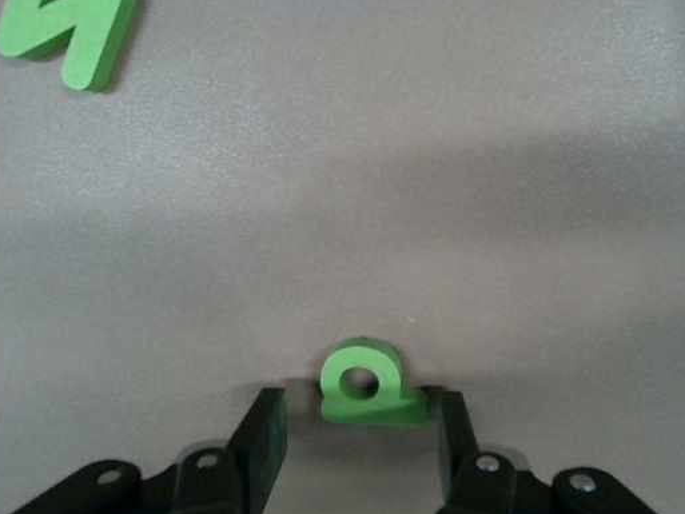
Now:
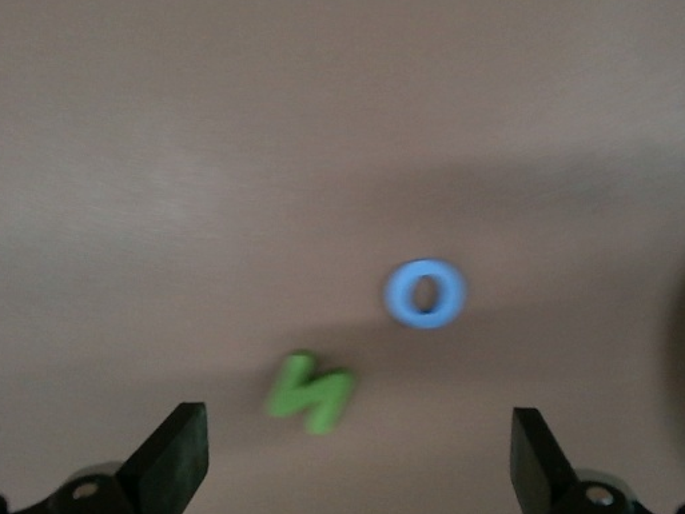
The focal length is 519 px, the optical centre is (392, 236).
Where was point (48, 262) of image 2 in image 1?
out of view
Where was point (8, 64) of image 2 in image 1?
out of view
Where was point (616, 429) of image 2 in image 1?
out of view
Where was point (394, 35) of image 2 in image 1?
out of view
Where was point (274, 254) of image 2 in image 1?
out of view
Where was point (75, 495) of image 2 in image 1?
on the gripper
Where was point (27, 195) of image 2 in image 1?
out of view
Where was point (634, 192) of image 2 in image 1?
out of view
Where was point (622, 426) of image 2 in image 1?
out of view
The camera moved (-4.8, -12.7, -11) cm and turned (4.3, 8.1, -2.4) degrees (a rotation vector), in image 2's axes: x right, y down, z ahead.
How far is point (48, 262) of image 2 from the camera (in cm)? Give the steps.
Same point in image 1: out of view, so can't triangulate
Depth by eye ≈ 23.4 cm
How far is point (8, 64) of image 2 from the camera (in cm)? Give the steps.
Same point in image 1: out of view, so can't triangulate
Depth by eye ≈ 22.7 cm
